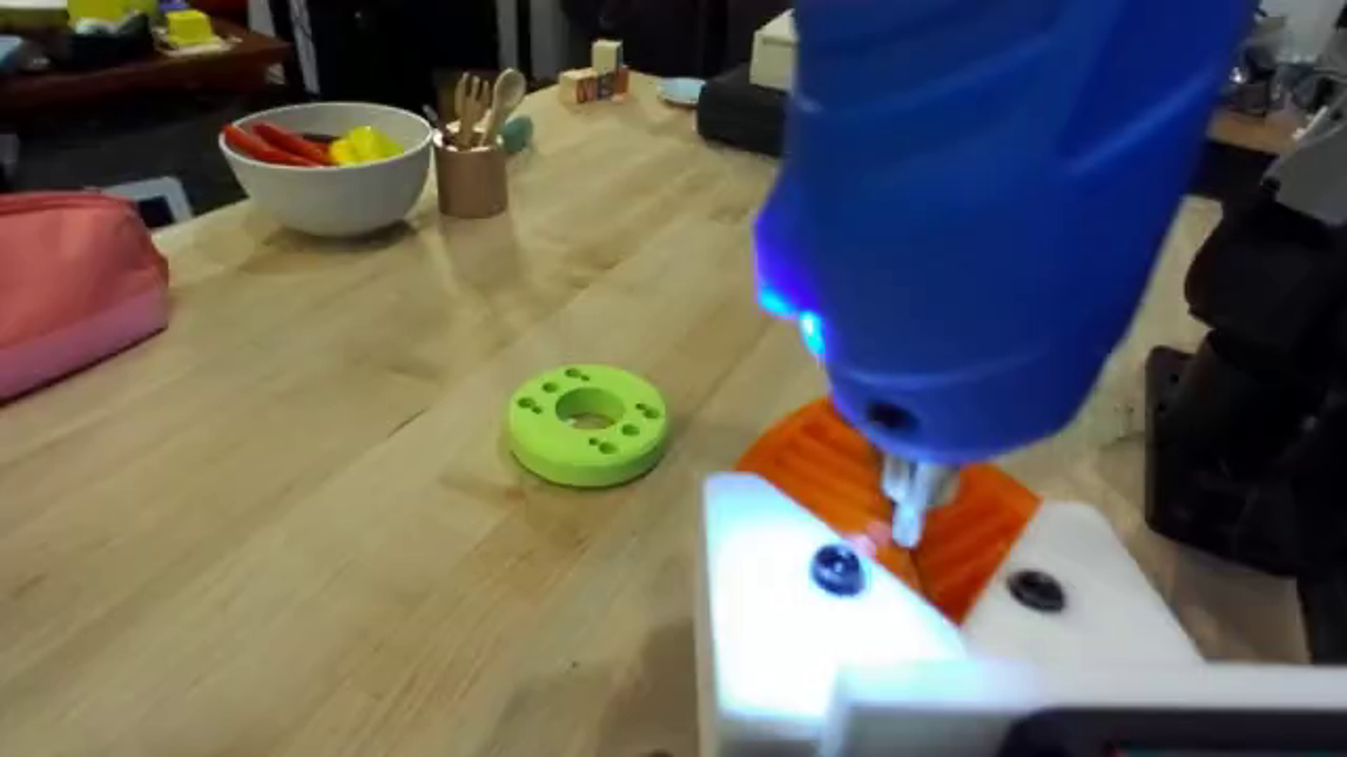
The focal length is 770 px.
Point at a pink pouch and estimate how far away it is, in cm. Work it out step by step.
Location: (74, 284)
Endpoints: (85, 192), (85, 369)
Apparent span = 369 - 192 = 177 px
Physical span ~ 10.7 cm
Depth = focal length * physical span / apparent span = 770 * 10.7 / 177 = 46.5 cm
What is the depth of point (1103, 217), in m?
0.092
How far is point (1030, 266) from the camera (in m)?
0.094
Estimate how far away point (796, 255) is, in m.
0.108
